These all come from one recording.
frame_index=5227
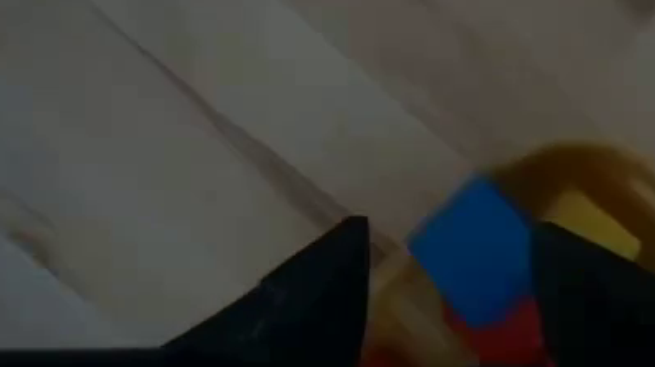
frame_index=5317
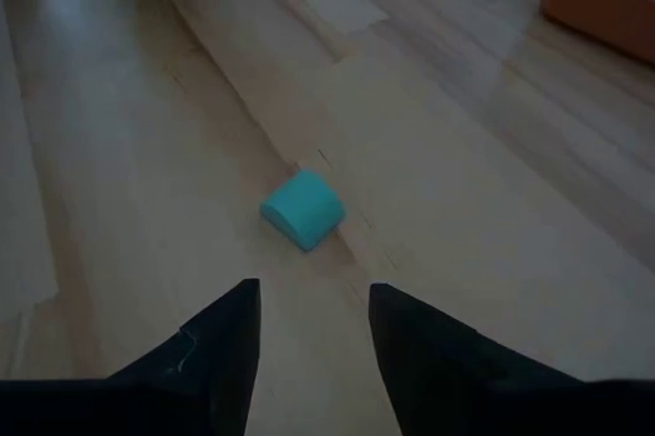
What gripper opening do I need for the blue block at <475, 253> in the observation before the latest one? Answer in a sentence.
Measured across, the blue block at <475, 253> in the observation before the latest one comes to 32 millimetres.

